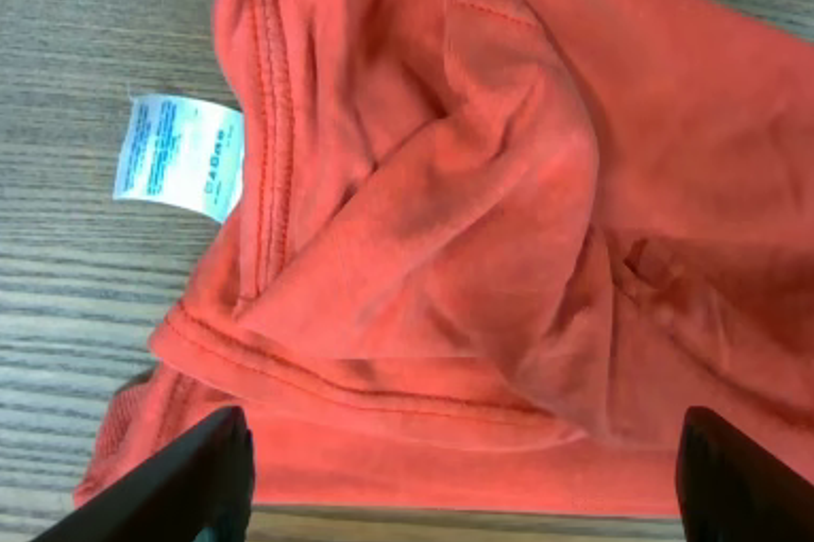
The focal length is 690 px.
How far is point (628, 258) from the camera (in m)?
0.223
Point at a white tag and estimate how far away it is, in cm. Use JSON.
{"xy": [179, 171], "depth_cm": 20.1}
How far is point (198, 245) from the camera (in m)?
0.210
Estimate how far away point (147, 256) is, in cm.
20.9
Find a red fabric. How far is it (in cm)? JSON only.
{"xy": [604, 215], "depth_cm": 21.7}
